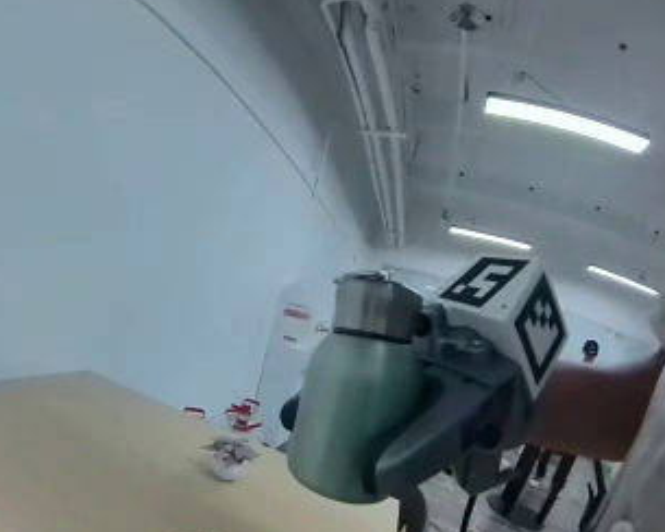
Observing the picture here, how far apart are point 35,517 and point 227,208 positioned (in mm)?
1686

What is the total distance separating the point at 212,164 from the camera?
5.218ft

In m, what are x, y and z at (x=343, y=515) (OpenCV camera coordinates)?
(0.054, 0.434, 0.502)

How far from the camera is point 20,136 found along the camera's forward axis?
0.649 metres

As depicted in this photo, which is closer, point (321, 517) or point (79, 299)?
point (321, 517)

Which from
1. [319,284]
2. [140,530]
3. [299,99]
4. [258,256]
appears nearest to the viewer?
[140,530]

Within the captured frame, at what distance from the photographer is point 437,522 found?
204.3 centimetres

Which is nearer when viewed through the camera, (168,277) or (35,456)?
(35,456)

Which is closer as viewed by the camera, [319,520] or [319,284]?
[319,520]

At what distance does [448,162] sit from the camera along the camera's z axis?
5.337m

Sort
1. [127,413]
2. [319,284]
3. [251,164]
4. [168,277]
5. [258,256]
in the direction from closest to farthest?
[127,413] < [168,277] < [251,164] < [258,256] < [319,284]

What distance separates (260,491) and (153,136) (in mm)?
1284

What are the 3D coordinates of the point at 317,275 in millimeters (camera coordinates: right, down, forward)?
(-153, 98, 3557)

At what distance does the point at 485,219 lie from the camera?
601.8 centimetres

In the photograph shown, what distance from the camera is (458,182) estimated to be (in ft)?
18.939

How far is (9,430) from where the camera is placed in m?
0.355

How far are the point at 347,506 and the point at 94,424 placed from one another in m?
0.568

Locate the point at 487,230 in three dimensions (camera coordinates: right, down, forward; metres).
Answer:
(2.611, -0.676, 6.021)

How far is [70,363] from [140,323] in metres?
0.366

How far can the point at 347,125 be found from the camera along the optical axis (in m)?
3.903

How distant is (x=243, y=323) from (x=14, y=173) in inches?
64.27

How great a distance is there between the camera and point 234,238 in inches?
73.06

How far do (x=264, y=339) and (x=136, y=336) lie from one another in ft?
4.705
